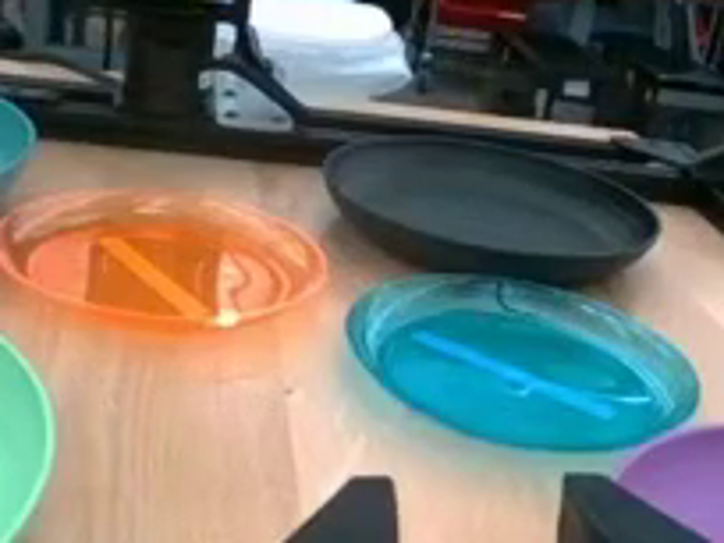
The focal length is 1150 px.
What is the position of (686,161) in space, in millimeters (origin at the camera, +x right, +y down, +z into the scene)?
(221, -74, 790)

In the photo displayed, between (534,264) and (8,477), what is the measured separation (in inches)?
12.29

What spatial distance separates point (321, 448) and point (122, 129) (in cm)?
35.0

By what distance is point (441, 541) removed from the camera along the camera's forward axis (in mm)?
379

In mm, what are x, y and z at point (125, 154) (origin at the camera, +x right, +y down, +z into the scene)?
(-144, -71, 707)

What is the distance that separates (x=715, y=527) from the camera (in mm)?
397

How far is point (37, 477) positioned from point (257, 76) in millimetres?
481

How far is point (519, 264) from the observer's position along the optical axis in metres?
0.576

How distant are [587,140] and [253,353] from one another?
1.385ft

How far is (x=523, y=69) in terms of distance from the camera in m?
3.177

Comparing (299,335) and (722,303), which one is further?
(722,303)

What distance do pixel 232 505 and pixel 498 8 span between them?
3791mm

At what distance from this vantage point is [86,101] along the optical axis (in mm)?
742

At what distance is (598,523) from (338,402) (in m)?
0.369

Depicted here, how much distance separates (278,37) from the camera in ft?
7.958

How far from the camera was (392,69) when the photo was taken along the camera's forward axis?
2605 millimetres

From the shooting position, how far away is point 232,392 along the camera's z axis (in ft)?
1.498

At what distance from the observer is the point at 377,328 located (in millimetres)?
515

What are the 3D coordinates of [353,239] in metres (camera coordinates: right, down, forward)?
(-0.005, -0.017, 0.631)
